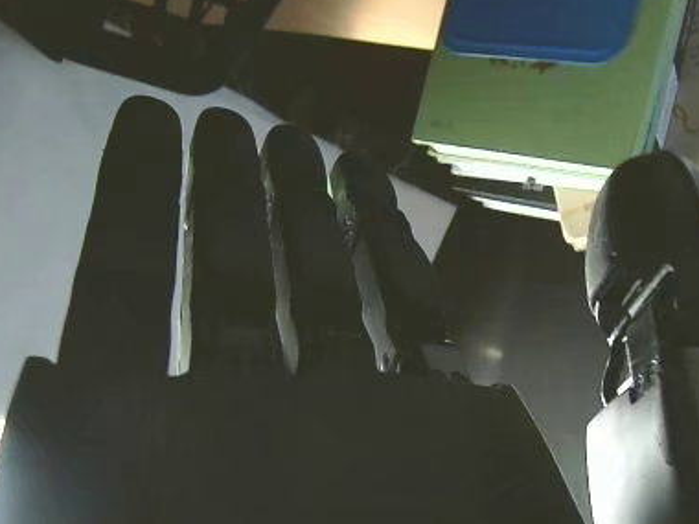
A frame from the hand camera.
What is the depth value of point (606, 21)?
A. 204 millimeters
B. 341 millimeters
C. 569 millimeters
B. 341 millimeters

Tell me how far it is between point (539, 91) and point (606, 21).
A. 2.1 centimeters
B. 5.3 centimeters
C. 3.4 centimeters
B. 5.3 centimeters

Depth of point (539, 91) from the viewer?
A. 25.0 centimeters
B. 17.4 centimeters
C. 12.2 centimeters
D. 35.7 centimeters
D. 35.7 centimeters

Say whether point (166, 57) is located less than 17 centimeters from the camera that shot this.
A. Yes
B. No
B. No

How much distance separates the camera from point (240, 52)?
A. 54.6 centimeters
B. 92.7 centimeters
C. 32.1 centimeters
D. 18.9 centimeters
C. 32.1 centimeters

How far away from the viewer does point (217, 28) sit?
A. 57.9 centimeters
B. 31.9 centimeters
B. 31.9 centimeters

